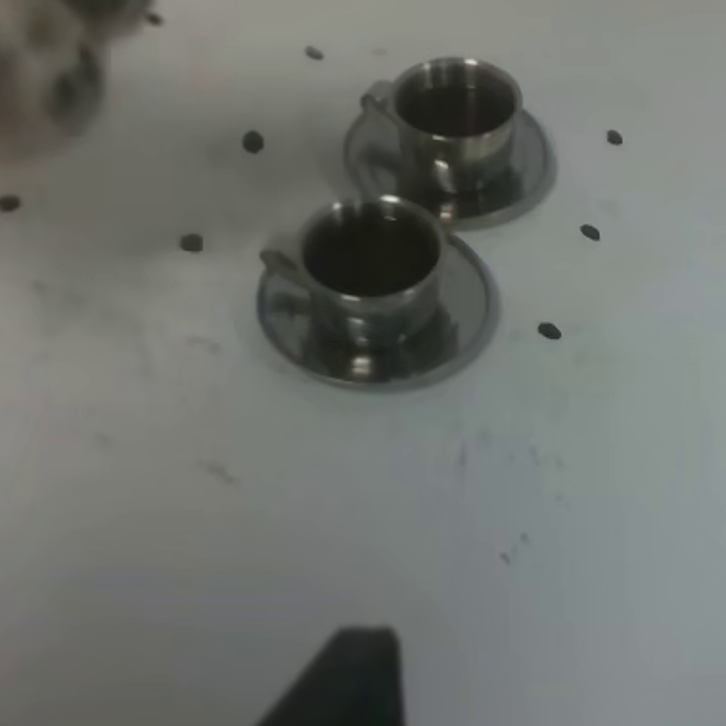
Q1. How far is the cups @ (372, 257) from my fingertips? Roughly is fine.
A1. Roughly 36 cm

